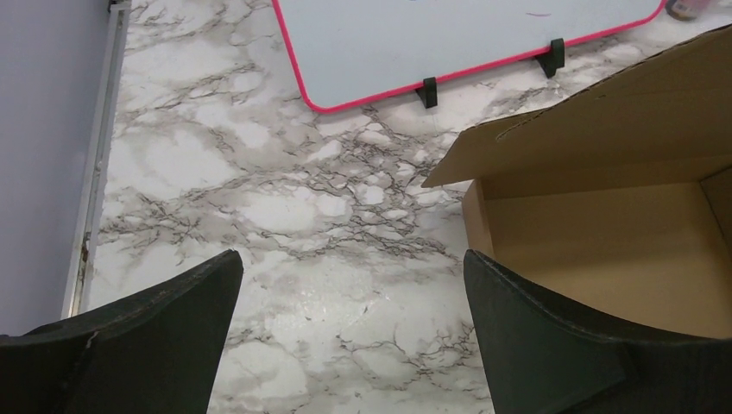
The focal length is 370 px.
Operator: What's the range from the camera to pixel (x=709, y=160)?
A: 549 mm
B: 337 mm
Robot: B
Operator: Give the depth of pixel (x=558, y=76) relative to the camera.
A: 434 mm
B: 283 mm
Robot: A
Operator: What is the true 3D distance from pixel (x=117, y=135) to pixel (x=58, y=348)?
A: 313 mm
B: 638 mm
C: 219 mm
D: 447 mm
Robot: D
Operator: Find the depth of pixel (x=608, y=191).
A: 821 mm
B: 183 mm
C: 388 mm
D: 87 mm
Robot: C
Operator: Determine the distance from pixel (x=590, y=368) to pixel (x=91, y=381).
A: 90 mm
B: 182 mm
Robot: A
